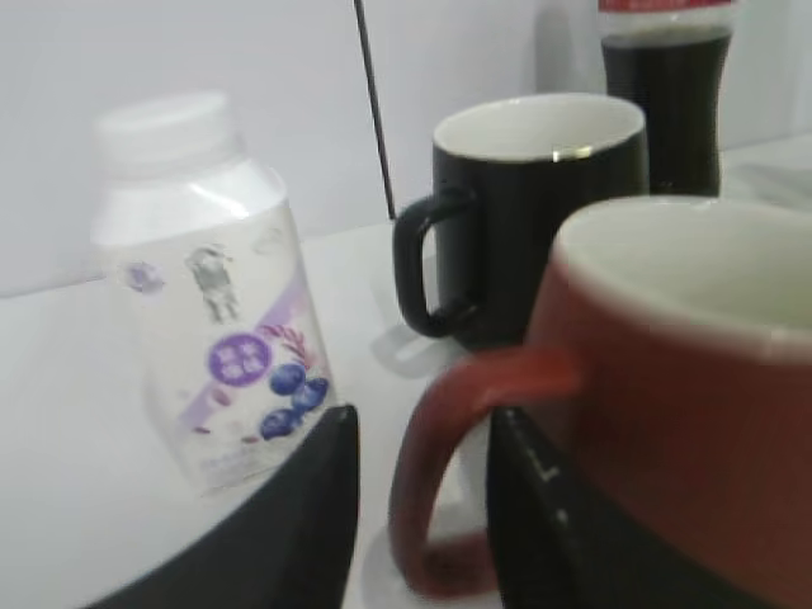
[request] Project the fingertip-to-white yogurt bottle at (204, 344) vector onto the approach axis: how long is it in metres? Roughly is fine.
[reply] 0.07 metres.
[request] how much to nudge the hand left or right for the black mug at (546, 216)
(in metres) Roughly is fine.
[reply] 0.05 metres right.
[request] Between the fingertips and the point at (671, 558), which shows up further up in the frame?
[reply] The fingertips.
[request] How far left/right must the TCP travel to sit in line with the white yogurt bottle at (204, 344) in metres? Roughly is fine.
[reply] 0.06 metres left.
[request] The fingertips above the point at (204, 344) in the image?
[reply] No.
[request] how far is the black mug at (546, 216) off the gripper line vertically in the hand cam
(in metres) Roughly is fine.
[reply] 0.02 metres up.
